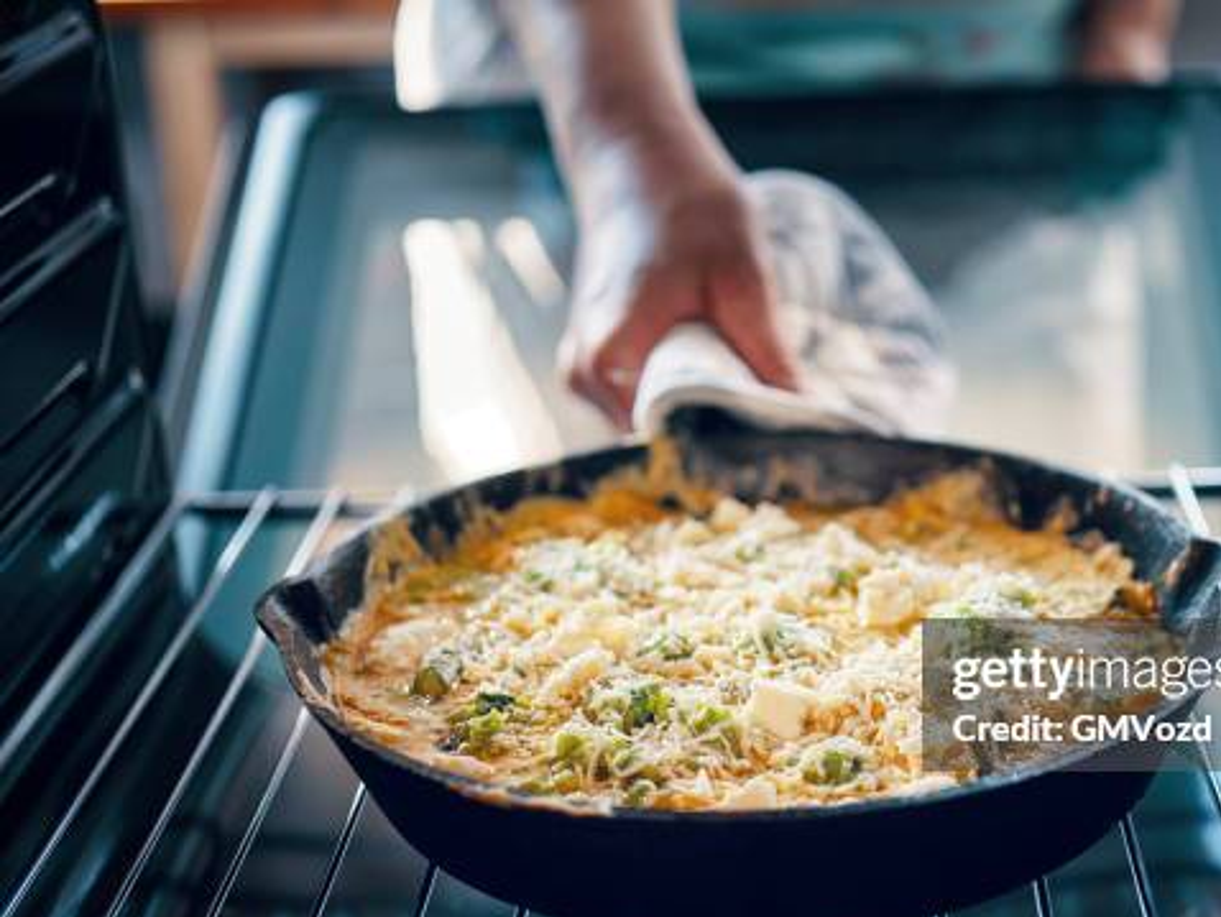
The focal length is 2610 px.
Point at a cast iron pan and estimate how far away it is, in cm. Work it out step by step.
Pixel: (762, 844)
Edges: (356, 767), (1191, 698)
Size in pixels = sqrt((1191 - 356)^2 + (767 - 698)^2) = 838 px
Actual size ≈ 23.9 cm
Depth = focal length * actual size / size in pixels = 2610 * 23.9 / 838 = 74.4 cm
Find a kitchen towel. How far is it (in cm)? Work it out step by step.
Pixel: (821, 330)
Edges: (637, 394), (925, 292)
Size in pixels = sqrt((925 - 637)^2 + (394 - 292)^2) = 306 px
Actual size ≈ 12.6 cm
Depth = focal length * actual size / size in pixels = 2610 * 12.6 / 306 = 107.5 cm
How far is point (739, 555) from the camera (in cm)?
93.8
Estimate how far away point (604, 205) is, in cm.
106.6
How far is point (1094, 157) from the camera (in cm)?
119.2
